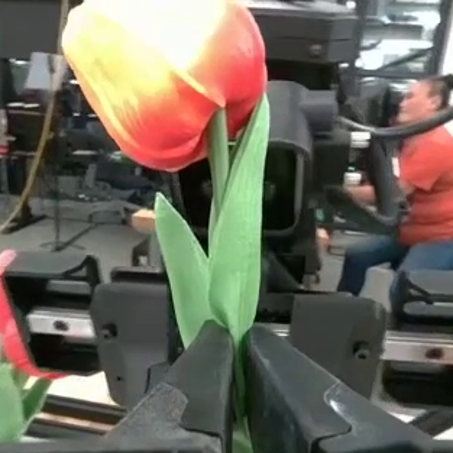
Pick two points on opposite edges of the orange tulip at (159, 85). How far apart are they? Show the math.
True span ≈ 3.8 cm
Edge pixels: (80, 85), (265, 85)
Span in pixels = 265 - 80 = 185 px
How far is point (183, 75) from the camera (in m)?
0.09
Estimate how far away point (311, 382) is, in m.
0.07
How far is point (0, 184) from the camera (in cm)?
505.2
